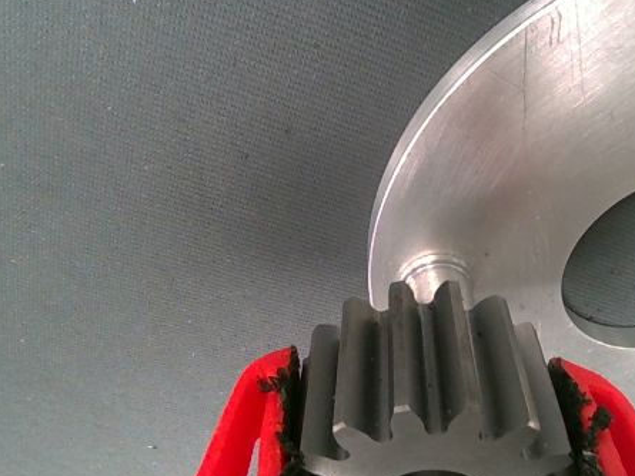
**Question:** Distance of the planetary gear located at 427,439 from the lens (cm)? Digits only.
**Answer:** 7.2

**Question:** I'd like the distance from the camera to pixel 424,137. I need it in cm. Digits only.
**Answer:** 9.7

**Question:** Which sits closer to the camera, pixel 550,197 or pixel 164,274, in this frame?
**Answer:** pixel 550,197

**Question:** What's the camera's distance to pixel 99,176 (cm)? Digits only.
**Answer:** 11.2

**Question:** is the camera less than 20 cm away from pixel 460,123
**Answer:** yes

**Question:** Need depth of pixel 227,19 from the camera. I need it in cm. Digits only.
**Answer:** 9.3

